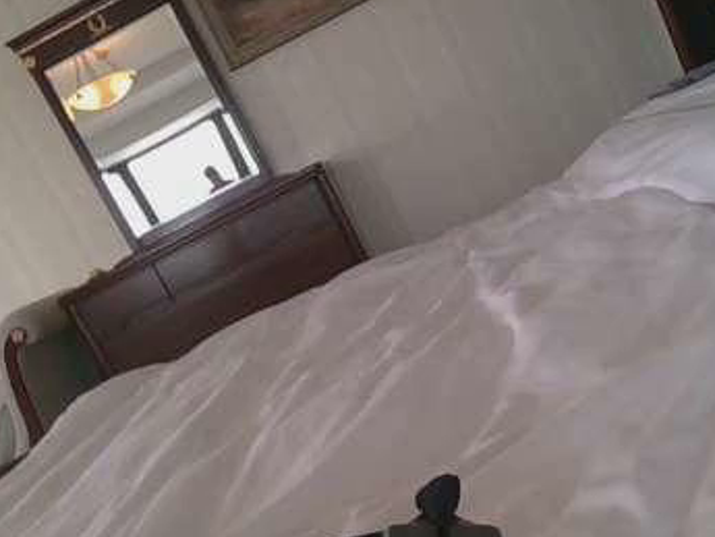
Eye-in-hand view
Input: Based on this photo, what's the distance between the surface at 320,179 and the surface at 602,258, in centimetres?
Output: 241.0
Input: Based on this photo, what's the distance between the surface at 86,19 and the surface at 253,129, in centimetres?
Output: 79.6
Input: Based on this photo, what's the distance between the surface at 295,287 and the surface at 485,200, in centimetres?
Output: 97.8
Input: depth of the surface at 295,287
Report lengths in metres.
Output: 3.204
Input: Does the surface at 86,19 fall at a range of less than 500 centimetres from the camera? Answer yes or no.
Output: Yes.
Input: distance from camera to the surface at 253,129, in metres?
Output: 3.602
